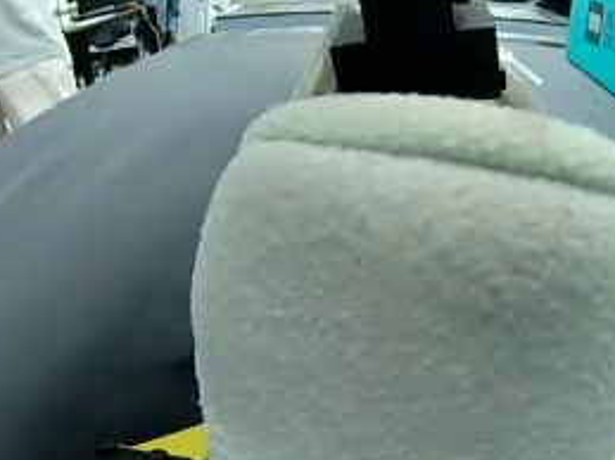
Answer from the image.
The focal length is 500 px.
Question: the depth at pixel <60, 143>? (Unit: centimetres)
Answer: ~42.2 centimetres.

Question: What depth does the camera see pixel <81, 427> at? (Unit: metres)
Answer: ~0.155 metres.

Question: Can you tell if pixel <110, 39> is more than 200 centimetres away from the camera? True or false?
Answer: True.

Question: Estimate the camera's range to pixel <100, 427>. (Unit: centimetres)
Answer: ~15.5 centimetres.

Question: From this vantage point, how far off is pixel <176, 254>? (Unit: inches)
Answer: ~9.6 inches.

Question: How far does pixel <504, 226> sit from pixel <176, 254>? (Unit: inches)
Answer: ~8.5 inches.

